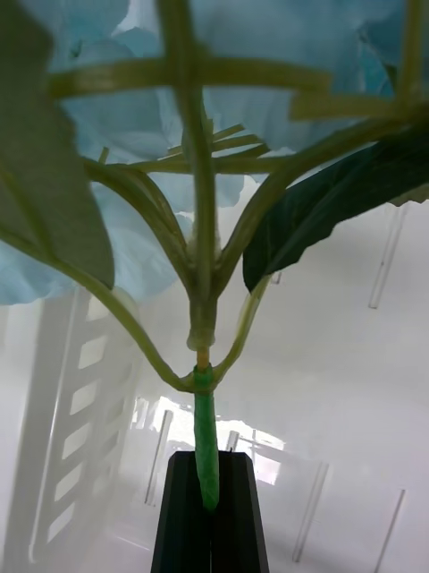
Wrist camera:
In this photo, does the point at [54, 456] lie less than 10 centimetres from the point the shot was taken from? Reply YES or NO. NO.
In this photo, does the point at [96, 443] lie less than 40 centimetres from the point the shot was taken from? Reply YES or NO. YES.
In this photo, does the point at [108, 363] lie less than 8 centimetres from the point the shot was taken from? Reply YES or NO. NO.
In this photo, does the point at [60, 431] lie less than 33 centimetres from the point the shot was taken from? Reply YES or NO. YES.
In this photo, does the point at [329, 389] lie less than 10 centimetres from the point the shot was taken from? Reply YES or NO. NO.
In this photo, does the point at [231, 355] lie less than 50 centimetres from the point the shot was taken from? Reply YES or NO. YES.
